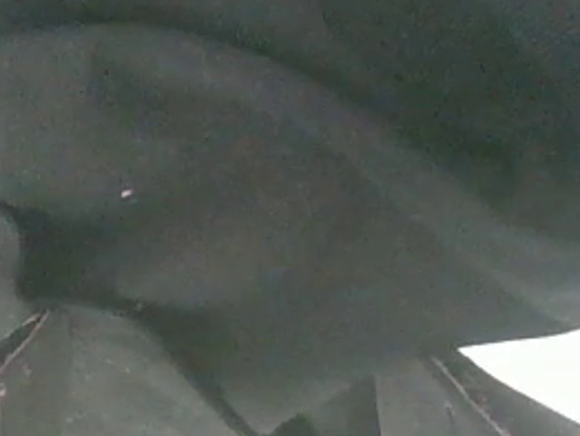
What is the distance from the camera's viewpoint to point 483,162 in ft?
0.420

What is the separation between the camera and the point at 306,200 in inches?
5.68

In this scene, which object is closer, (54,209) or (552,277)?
(552,277)

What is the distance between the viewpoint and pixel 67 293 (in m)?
0.167

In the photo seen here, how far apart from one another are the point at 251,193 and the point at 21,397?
5.4 centimetres

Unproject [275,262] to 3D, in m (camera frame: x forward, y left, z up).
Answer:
(0.149, 0.003, -0.008)

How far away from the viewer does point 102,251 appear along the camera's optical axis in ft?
0.528

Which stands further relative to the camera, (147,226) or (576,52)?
(147,226)

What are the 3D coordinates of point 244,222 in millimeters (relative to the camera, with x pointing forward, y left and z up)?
(148, 8, -1)

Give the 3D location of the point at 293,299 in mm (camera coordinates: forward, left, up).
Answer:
(150, 0, -14)

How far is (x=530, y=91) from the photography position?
0.401ft

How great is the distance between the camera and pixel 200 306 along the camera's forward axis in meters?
0.158

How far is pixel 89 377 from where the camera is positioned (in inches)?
6.95

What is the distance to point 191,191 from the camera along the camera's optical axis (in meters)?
0.149

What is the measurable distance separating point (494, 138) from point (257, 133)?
39 mm

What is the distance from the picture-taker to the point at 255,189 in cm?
14.6

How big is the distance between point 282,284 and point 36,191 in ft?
0.164

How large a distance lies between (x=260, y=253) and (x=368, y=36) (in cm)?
4.3

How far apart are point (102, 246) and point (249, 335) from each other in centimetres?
3.2
